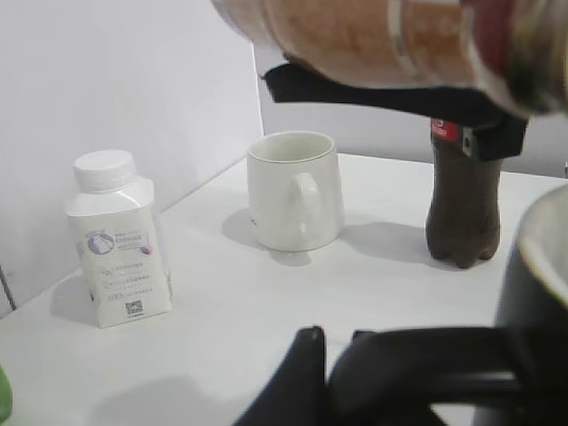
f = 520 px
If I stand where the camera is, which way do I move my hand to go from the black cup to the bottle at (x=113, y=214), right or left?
left
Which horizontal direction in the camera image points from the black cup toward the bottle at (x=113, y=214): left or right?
left
